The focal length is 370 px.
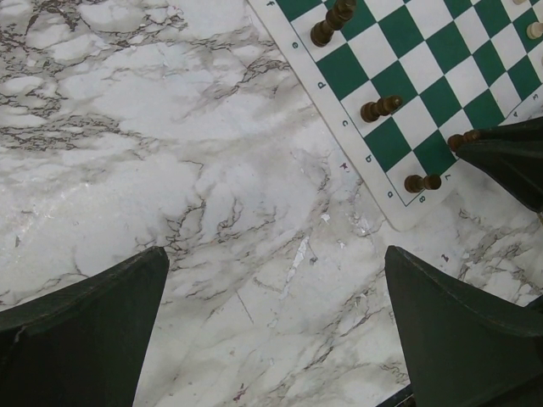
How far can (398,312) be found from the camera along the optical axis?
0.129m

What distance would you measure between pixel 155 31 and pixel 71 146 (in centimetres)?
10.0

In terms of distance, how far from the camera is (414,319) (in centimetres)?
11.2

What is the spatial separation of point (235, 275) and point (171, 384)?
0.090 meters

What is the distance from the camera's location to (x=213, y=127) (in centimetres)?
27.9

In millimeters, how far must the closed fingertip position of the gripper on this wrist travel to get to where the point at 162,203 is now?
145

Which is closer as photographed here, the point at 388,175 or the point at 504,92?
the point at 388,175

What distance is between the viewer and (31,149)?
0.806 feet

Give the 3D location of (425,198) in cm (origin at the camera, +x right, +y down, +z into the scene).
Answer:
(14.3, -0.4, 33.3)

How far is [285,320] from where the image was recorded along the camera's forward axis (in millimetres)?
295

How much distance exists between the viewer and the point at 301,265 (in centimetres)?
29.9

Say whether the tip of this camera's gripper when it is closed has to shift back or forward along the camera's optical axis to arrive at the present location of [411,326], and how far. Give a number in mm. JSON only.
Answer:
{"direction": "back", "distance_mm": 34}

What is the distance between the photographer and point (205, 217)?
10.91 inches

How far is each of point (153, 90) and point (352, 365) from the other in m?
0.273

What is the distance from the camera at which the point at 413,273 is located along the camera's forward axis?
113mm

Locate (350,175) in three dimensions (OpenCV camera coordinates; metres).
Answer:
(0.068, -0.024, 0.312)

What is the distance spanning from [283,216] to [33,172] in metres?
0.174

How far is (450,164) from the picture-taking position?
13.47 inches

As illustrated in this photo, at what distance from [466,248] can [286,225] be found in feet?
0.621

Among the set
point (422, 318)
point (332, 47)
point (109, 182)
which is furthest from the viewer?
point (332, 47)

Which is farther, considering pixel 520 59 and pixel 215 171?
pixel 520 59

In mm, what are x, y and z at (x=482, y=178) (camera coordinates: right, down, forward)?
(211, -25, 354)

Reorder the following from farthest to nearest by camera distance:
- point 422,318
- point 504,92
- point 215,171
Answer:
1. point 504,92
2. point 215,171
3. point 422,318

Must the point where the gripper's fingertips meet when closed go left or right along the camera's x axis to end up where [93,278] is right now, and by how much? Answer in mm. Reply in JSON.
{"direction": "left", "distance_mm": 53}

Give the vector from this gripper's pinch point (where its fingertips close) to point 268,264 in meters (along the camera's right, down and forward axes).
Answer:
(-0.004, 0.028, 0.142)

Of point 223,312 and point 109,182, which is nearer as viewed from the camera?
point 109,182

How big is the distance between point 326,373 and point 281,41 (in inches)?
10.84
